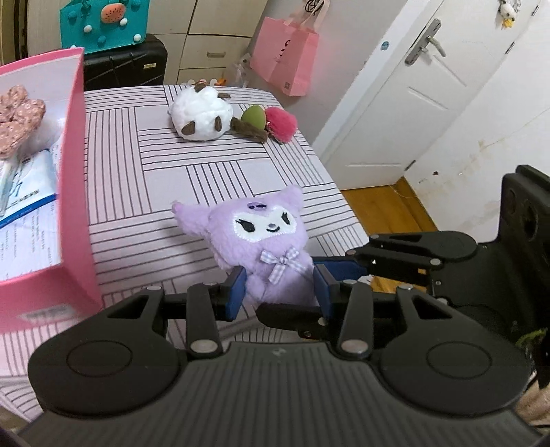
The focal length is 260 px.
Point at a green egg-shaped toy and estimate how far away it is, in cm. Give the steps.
Location: (254, 115)
Opposite edges: (244, 110), (266, 120)
Apparent size = √((266 − 244)² + (120 − 110)²) = 24 px
Real size ≈ 3.5 cm
Distance from the camera = focal length × real size / apparent size = 260 × 3.5 / 24 = 37.9 cm
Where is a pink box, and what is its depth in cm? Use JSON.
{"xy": [64, 291], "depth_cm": 10.9}
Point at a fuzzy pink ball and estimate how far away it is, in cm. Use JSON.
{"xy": [281, 124], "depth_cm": 37.2}
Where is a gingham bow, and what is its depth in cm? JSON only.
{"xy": [266, 257], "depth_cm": 15.3}
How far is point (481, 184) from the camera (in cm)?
114.8
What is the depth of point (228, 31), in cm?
93.7
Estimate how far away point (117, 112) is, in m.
0.296
